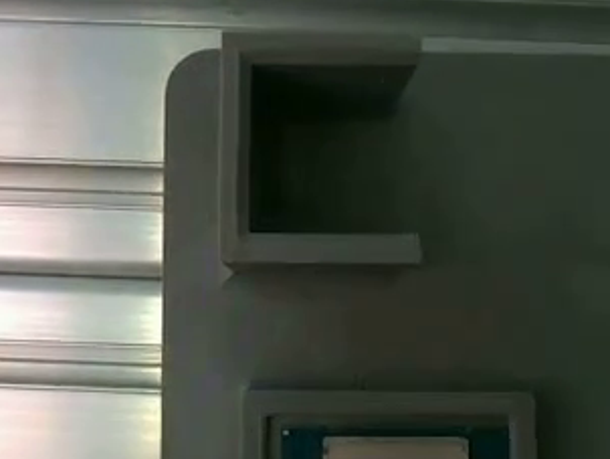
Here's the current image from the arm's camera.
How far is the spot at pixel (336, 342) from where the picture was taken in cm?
16.6 centimetres
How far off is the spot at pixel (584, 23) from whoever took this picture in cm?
18.3 centimetres
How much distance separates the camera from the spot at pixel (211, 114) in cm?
16.9 centimetres
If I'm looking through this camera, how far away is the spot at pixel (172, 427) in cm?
16.4 centimetres
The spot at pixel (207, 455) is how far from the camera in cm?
16.3 centimetres
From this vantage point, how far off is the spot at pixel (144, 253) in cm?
17.4 centimetres
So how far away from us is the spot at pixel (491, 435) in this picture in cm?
15.5 centimetres
